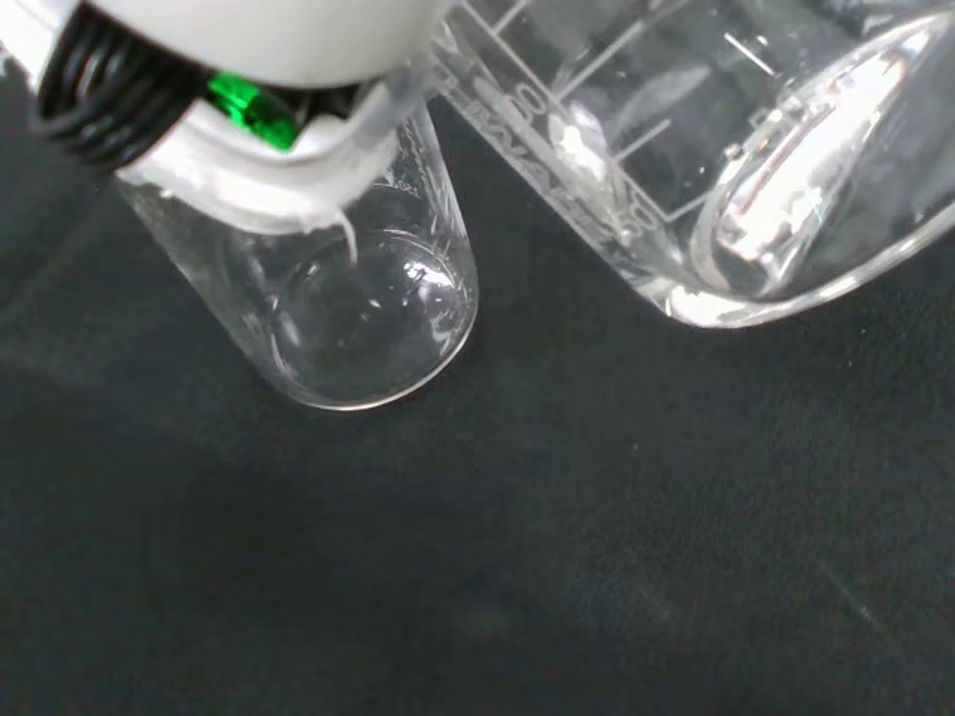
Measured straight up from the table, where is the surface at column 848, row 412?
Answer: ~0.0 cm
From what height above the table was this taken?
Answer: ~19.2 cm
